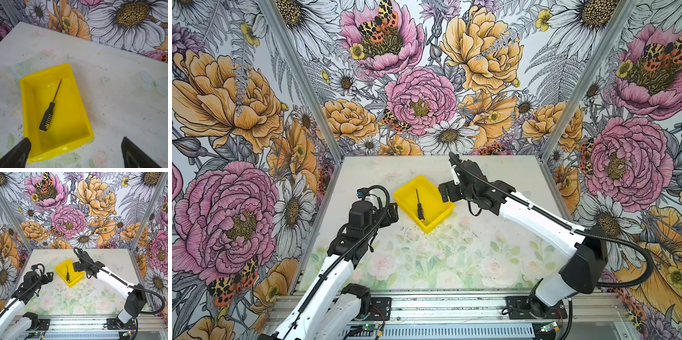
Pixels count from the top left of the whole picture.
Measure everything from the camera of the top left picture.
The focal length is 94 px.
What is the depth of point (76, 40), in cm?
48.0
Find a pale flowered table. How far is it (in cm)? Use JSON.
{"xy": [132, 109], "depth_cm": 33.5}
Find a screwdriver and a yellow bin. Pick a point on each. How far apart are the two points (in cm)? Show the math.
Screwdriver: at (50, 110), depth ~ 32.9 cm
Yellow bin: at (24, 101), depth ~ 29.5 cm
Difference across the image ~ 8.1 cm
Depth difference = 32.9 - 29.5 = 3.4 cm
Total distance = sqrt(difference across the image**2 + depth difference**2) = sqrt(8.1**2 + 3.4**2) = 8.8 cm
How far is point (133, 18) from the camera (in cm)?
34.4
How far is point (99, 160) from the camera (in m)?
0.285
